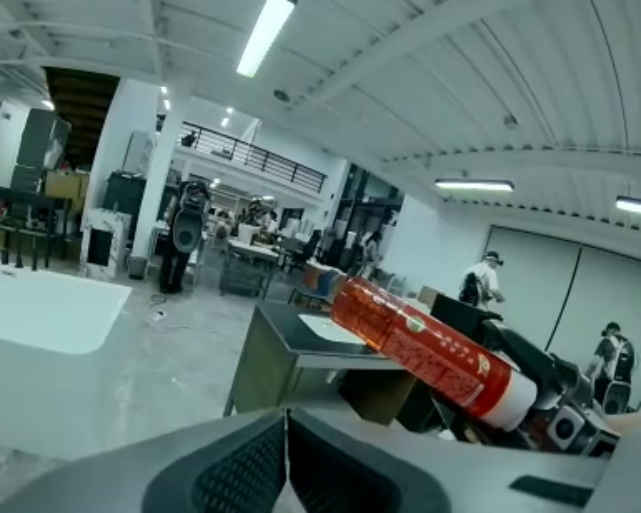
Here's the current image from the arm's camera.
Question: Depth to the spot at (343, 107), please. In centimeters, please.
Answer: around 306.7 centimeters

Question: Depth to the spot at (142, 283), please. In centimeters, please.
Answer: around 264.7 centimeters

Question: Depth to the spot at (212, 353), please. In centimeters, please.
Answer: around 181.1 centimeters

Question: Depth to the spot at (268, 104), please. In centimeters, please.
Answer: around 340.7 centimeters

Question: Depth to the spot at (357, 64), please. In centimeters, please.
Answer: around 209.0 centimeters

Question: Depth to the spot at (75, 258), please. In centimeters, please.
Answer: around 245.7 centimeters

